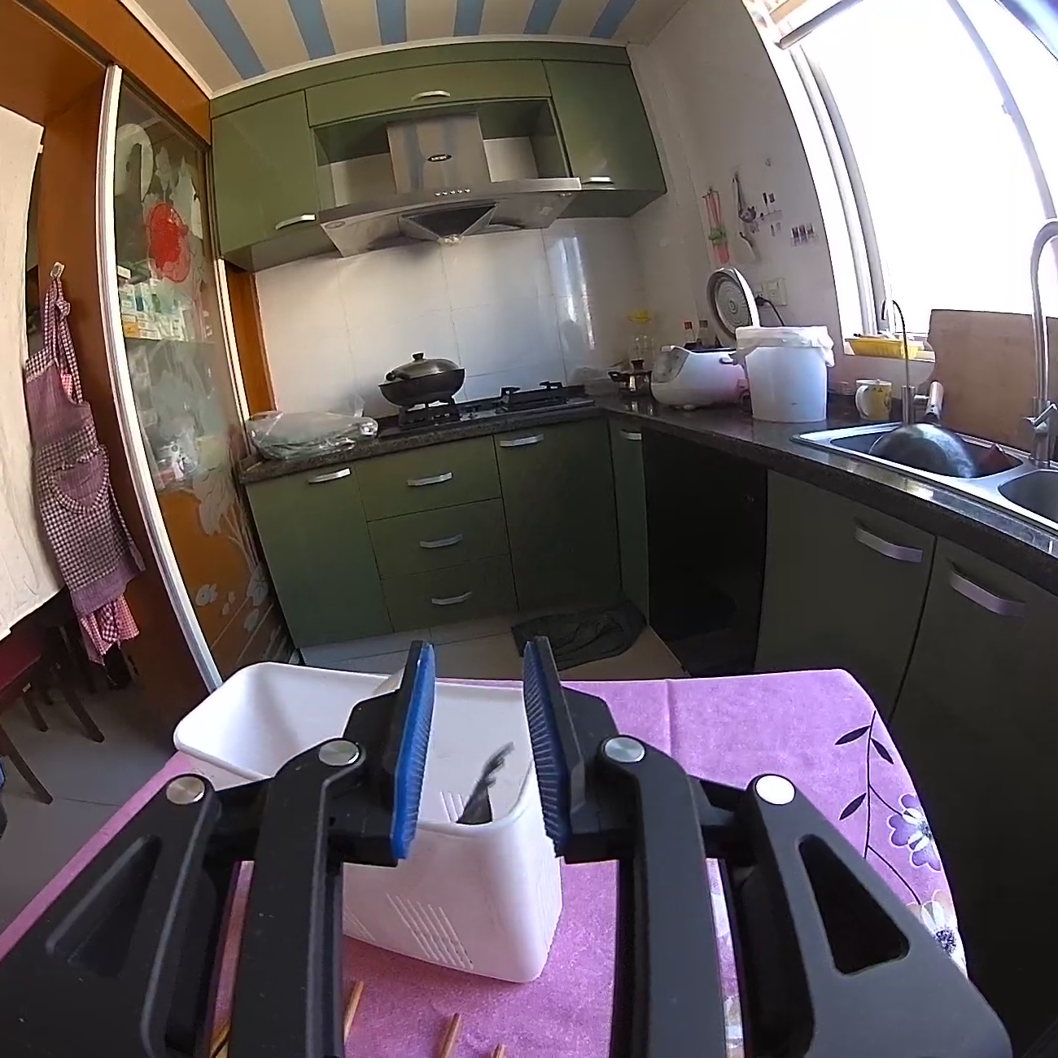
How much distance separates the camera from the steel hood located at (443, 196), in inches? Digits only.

56.7

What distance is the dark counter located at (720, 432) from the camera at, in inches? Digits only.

37.1

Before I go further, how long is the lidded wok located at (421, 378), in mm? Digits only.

314

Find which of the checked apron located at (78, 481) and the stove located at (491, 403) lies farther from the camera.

stove

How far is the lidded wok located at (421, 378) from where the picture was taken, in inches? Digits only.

67.4

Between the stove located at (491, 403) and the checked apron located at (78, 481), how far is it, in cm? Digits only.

140.1

